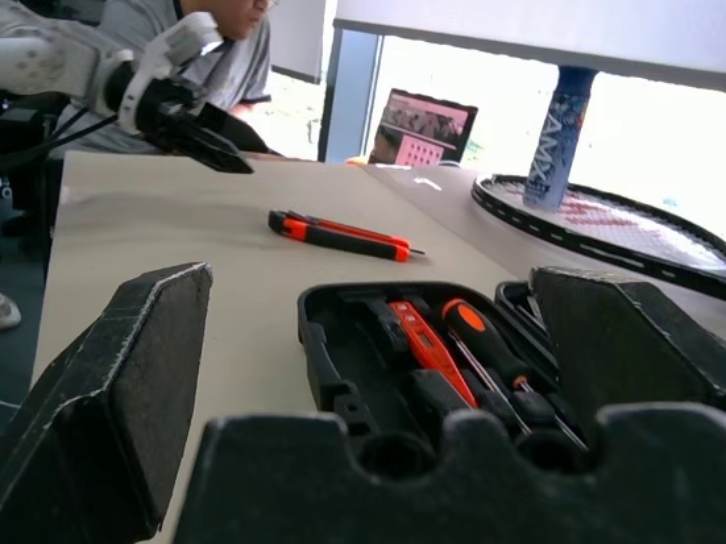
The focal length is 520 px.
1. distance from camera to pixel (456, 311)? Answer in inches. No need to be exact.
13
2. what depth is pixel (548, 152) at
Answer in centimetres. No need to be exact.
63
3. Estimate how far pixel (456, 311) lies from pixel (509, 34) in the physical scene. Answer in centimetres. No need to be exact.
74
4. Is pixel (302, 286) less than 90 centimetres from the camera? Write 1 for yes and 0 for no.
1
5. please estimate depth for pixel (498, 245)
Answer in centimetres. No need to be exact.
55
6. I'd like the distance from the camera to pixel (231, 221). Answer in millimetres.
465
